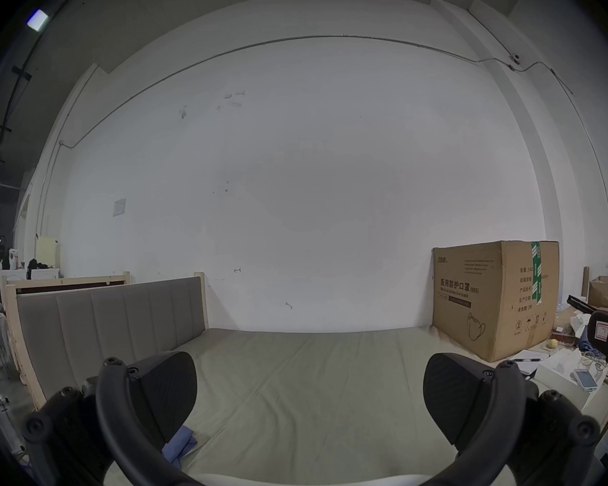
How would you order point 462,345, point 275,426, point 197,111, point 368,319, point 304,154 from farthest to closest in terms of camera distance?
point 197,111
point 304,154
point 368,319
point 462,345
point 275,426

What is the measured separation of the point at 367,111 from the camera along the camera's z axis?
1.260m

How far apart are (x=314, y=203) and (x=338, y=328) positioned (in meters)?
0.788

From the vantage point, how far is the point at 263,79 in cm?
139.7

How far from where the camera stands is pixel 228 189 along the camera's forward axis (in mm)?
1328

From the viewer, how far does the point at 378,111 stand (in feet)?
4.104

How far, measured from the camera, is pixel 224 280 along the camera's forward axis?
1271mm

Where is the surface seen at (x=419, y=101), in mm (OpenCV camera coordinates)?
(903, -1158, 1219)

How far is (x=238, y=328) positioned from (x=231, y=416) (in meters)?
0.860

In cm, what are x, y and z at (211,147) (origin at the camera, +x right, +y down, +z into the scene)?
(-71.6, -74.8, 138.1)

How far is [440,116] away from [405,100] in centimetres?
31.5

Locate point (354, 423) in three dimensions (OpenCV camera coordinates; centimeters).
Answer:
(12.7, 46.6, 37.7)

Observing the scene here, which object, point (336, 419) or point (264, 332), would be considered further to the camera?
point (264, 332)

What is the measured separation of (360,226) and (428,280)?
22.27 inches

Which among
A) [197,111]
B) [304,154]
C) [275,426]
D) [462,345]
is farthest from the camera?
[197,111]

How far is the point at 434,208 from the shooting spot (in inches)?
45.36

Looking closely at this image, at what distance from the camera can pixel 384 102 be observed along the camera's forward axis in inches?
49.28

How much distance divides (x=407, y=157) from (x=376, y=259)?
737 mm

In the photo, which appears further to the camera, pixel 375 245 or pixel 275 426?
pixel 375 245

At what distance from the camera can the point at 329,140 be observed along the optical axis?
127.3 cm

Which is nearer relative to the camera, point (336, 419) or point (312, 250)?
point (336, 419)

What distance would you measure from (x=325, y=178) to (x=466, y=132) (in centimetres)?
128.4

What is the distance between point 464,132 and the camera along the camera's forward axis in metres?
1.155
